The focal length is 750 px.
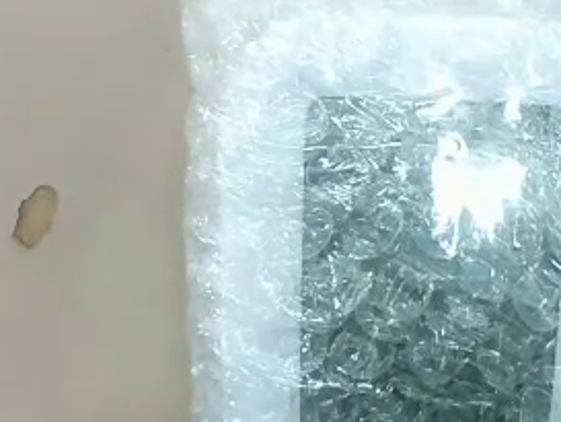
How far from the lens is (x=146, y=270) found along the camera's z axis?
17.3 cm

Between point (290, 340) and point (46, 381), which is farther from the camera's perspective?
point (46, 381)

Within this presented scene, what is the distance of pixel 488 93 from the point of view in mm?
107

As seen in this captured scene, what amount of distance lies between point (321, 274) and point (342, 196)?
0.012 m

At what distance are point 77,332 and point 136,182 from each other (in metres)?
0.041

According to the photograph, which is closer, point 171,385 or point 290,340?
point 290,340

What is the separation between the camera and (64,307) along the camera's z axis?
17.8 cm

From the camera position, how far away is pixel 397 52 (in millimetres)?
109

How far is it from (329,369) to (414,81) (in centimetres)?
4.6

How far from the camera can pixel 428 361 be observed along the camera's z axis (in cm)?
11.3

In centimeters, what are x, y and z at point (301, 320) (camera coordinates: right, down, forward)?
(0.3, 1.7, 11.5)

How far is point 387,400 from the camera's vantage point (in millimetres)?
114

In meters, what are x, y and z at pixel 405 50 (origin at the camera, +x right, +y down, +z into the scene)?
(0.018, -0.024, 0.108)

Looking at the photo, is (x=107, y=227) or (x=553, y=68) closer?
(x=553, y=68)

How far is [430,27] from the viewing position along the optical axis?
108mm

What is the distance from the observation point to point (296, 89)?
0.111 m

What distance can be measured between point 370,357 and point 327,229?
0.069 feet

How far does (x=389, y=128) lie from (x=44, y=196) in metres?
0.100

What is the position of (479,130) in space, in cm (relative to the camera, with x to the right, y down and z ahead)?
(2.9, -1.2, 10.7)

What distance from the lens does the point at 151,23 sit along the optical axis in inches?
6.55

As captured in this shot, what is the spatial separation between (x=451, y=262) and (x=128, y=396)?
0.100m
